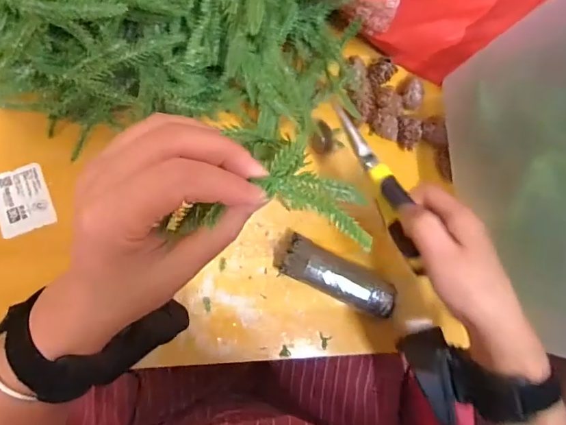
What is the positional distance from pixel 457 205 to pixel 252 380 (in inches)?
10.56

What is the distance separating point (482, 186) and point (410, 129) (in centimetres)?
8.5

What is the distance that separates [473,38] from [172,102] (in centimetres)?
27.9

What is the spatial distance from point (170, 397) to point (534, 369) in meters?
0.316

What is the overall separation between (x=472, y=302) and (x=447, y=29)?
0.787 feet

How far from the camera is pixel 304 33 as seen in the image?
0.395 meters

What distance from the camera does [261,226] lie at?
1.379 ft

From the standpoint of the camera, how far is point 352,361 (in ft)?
1.490

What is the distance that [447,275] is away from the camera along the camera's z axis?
31.5cm

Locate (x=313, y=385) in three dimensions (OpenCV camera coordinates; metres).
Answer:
(0.031, 0.178, 0.456)

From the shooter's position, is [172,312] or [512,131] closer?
[172,312]

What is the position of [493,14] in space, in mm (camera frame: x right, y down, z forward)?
(180, -170, 394)

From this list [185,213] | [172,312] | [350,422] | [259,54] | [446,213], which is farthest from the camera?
[350,422]

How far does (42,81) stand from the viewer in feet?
1.108

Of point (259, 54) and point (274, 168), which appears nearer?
point (274, 168)

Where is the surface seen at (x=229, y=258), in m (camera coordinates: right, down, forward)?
(-0.051, 0.044, 0.410)

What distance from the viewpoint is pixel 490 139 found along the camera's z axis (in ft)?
1.353

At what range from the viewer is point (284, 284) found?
41.7 centimetres

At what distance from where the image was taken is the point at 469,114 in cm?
42.0

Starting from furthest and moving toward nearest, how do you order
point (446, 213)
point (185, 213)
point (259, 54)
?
1. point (259, 54)
2. point (446, 213)
3. point (185, 213)

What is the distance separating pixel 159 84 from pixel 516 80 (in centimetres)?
29.6

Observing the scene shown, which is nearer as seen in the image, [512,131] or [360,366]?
[512,131]

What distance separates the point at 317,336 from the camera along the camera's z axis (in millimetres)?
416
